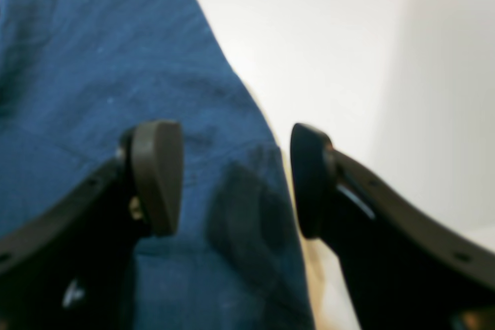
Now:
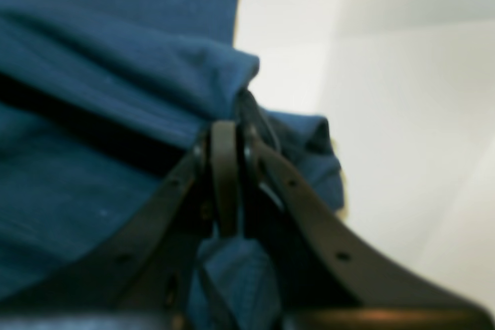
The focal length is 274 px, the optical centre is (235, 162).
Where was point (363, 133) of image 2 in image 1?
out of view
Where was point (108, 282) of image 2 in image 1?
on the gripper
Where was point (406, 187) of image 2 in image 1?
out of view
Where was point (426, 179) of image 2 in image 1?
out of view
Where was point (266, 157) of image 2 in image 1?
on the gripper
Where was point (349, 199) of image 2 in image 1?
out of view
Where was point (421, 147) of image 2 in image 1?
out of view
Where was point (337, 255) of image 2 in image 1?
on the gripper
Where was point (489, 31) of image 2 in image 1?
out of view
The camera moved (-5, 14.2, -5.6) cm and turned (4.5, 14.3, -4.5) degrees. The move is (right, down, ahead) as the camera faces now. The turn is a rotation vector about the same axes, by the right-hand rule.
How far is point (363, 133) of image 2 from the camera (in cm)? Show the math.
Match in image 1: out of view, so can't triangulate
Estimated depth ≈ 17.5 cm
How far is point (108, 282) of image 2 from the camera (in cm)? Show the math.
Match in image 1: it moves with the camera, so can't triangulate
Estimated depth ≈ 4.9 cm
